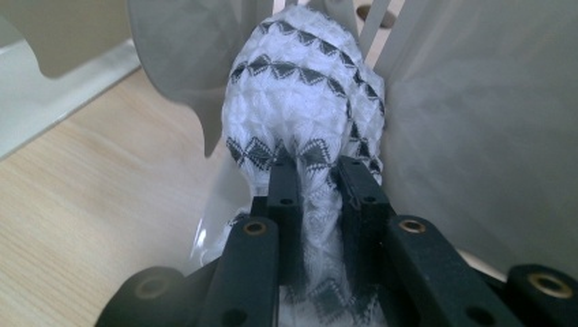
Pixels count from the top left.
> I'd like the distance from the camera to the patterned cloth @ (x=304, y=87).
[A] 10 cm [B] 20 cm
[A]
> Measure the straight-line distance from pixel (x=67, y=57) to the patterned cloth @ (x=304, y=87).
[A] 25 cm [B] 17 cm [C] 38 cm [D] 11 cm
[B]
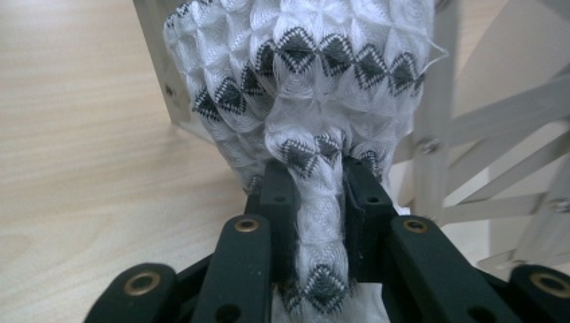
> I'd like the distance from the camera to pixel (x=53, y=92).
[A] 13 cm [B] 22 cm
[B]
> Measure the straight-line distance from pixel (x=468, y=35) to pixel (x=53, y=92).
[A] 44 cm [B] 21 cm [C] 10 cm
[A]
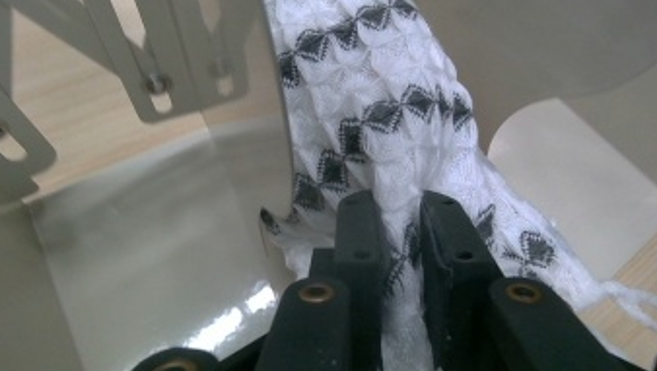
> I'd like the distance from the camera to the white black-patterned cloth @ (x=381, y=113).
[A] 10 cm [B] 7 cm
[A]
> Measure the straight-line distance from the white black-patterned cloth @ (x=381, y=113) to pixel (x=238, y=191).
[A] 10 cm [B] 5 cm
[A]
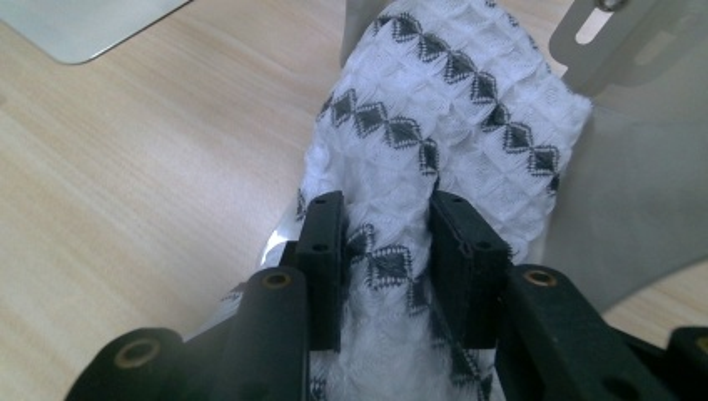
> I'd like the distance from the camera to pixel (x=256, y=79).
[A] 9 cm [B] 15 cm
[B]
> Measure the straight-line distance from pixel (x=293, y=129) to pixel (x=65, y=316).
[A] 17 cm [B] 9 cm [C] 31 cm [D] 5 cm
[B]
